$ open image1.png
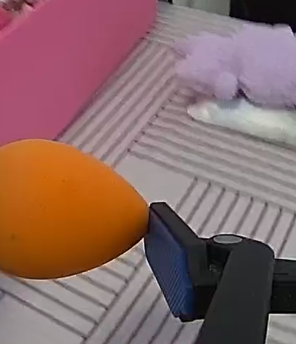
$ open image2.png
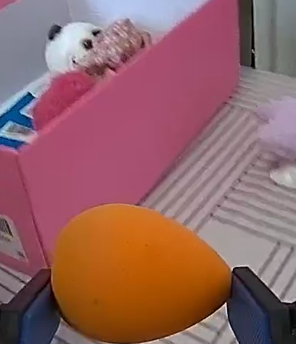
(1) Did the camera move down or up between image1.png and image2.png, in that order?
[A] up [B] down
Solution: [A]
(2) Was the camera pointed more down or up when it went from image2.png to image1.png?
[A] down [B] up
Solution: [A]
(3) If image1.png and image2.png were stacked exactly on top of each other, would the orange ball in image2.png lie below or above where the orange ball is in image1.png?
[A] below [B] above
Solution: [A]
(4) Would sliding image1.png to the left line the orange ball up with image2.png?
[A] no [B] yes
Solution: [A]
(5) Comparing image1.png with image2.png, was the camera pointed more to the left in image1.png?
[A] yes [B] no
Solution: [B]
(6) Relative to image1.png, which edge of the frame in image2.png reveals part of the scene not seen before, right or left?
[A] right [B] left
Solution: [B]
